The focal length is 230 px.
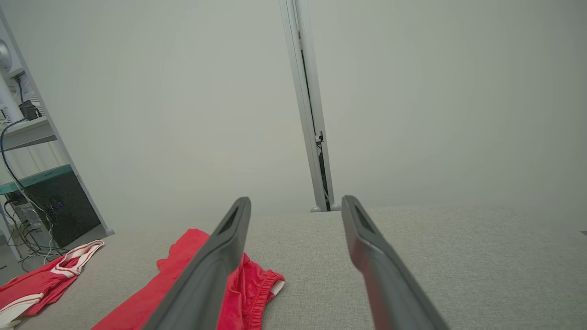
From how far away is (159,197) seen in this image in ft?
2.914

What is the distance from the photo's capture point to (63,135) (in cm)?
86.3

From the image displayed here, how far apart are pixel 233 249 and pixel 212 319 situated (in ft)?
0.073

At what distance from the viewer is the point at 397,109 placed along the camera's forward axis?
64.7cm

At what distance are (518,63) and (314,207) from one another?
68.6 cm

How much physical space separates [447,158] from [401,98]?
227 mm

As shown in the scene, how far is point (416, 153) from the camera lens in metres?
0.678

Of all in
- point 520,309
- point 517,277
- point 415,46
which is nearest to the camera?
point 520,309

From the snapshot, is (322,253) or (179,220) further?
(179,220)

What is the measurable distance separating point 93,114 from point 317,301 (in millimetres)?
998

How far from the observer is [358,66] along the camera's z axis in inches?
24.78

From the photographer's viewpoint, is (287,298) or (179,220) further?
(179,220)

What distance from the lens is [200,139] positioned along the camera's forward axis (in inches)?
30.73

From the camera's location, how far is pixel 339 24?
1.976 ft

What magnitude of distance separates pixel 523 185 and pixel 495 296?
0.625 metres

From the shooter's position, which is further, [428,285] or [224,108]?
[224,108]

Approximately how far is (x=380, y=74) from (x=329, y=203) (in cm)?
44.5

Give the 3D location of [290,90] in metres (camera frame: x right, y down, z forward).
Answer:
(-0.007, -0.221, 0.681)

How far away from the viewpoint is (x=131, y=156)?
846mm

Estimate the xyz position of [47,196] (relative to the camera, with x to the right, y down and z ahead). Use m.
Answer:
(-1.348, 0.180, 1.186)

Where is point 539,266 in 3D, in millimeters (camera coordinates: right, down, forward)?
(300, 126, 259)

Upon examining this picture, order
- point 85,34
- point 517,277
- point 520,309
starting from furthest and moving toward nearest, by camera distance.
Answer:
1. point 85,34
2. point 517,277
3. point 520,309

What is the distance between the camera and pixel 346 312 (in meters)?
0.249
